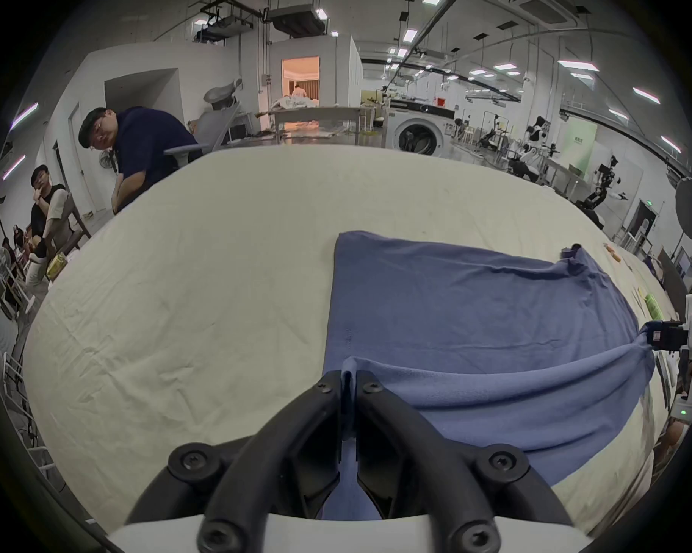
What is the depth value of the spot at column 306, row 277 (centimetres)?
24.0 centimetres
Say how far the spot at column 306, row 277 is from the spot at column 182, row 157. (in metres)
1.076 metres
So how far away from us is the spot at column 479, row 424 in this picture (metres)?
0.102 metres
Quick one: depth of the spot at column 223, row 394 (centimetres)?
14.2 centimetres
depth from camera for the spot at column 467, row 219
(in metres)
0.363 metres
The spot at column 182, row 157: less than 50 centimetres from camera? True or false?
false
